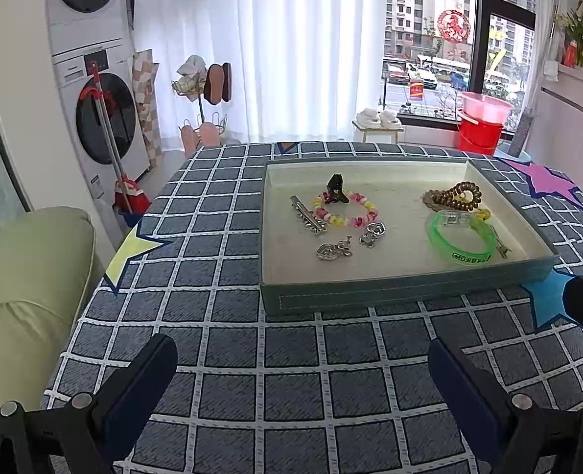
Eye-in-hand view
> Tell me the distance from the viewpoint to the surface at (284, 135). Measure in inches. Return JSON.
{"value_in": 75.3}
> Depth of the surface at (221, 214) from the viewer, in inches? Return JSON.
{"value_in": 13.5}
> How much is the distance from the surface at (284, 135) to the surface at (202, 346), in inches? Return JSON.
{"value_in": 73.3}
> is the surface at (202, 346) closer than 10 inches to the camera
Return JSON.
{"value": true}
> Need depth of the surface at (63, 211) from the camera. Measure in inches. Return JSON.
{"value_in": 19.2}
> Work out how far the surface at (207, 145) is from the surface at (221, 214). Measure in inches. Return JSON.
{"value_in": 61.1}
